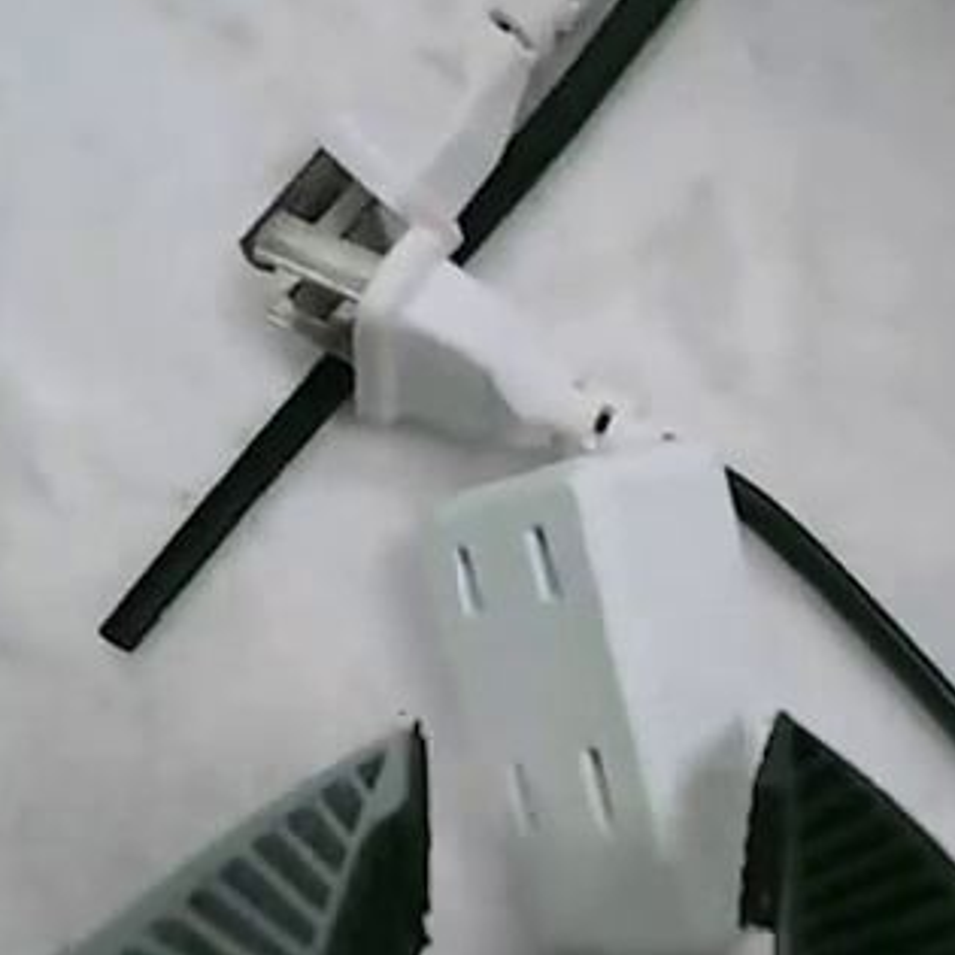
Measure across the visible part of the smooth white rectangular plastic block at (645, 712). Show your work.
Real size ≈ 3.2 cm
Endpoints: (469, 742), (750, 695)
Size in the image = √((750 - 469)² + (742 - 695)²) = 285 px
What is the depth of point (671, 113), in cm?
15.9
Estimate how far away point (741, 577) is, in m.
0.149
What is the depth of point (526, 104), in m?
0.164
